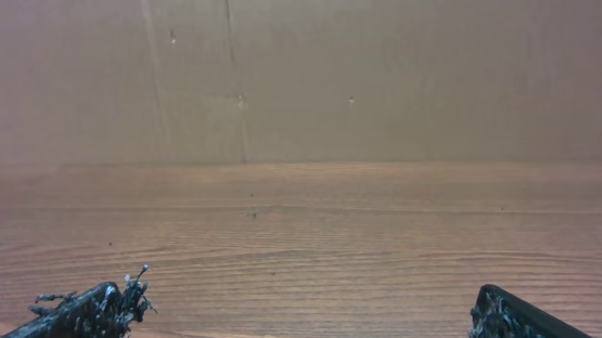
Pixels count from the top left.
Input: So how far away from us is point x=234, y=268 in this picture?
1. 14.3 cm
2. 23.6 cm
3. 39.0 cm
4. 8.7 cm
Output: 3
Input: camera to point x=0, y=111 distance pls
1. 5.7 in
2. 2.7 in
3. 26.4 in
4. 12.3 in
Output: 3
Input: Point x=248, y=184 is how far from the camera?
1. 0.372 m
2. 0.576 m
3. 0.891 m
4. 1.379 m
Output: 2
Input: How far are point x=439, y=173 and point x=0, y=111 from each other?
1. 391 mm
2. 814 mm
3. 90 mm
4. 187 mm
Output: 2
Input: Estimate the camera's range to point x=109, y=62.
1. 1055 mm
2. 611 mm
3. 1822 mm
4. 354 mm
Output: 2
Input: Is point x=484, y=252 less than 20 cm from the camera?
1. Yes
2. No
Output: 2
